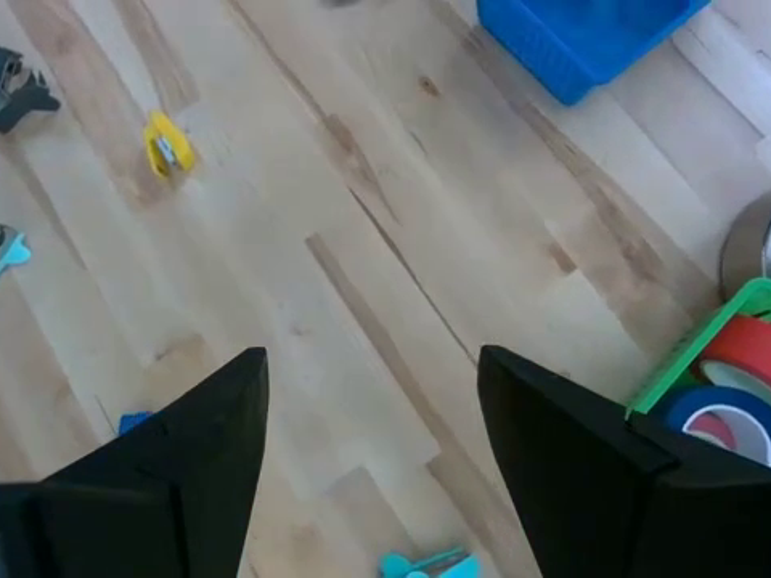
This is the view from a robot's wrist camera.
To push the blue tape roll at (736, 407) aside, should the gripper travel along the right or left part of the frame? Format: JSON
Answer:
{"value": "right"}
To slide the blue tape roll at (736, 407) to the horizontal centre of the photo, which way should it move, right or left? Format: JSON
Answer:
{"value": "left"}
